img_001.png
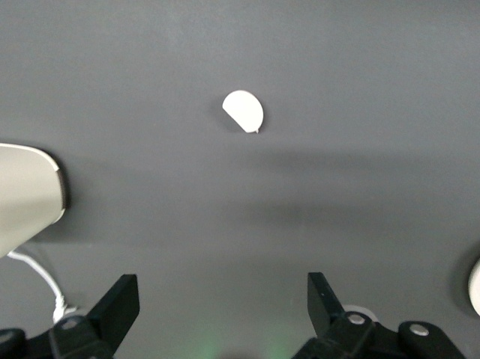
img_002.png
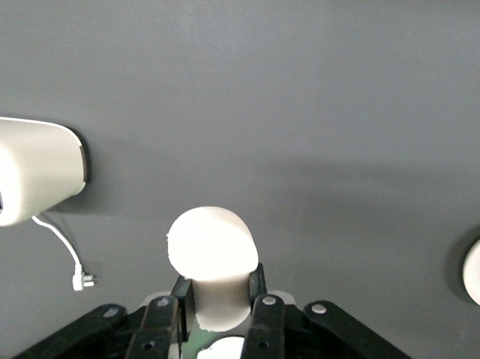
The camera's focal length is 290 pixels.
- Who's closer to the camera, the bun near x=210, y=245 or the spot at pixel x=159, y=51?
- Between the bun near x=210, y=245 and the spot at pixel x=159, y=51, the one closer to the camera is the bun near x=210, y=245.
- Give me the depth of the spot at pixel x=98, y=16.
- Relative to the camera, the spot at pixel x=98, y=16 sits at a depth of 459 mm.
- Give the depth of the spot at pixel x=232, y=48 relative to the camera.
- The camera is separated from the spot at pixel x=232, y=48 by 457 mm.
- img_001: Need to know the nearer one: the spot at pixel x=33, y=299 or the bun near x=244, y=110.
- Between the spot at pixel x=33, y=299 and the bun near x=244, y=110, the one more in the foreground is the bun near x=244, y=110.
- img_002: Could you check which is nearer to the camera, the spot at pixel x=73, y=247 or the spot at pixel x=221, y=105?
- Of the spot at pixel x=73, y=247 and the spot at pixel x=221, y=105, the lower depth value goes to the spot at pixel x=221, y=105.
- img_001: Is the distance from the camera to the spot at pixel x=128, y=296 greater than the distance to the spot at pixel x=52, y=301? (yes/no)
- no
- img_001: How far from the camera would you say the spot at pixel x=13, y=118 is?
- Relative to the camera, the spot at pixel x=13, y=118 sits at a depth of 456 mm.
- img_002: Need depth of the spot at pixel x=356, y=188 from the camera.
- The scene depth at the spot at pixel x=356, y=188 is 515 mm.
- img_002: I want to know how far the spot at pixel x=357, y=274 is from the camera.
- The spot at pixel x=357, y=274 appears at a camera distance of 573 mm.
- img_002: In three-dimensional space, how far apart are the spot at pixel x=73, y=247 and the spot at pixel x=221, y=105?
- The direct distance between the spot at pixel x=73, y=247 and the spot at pixel x=221, y=105 works out to 439 mm.
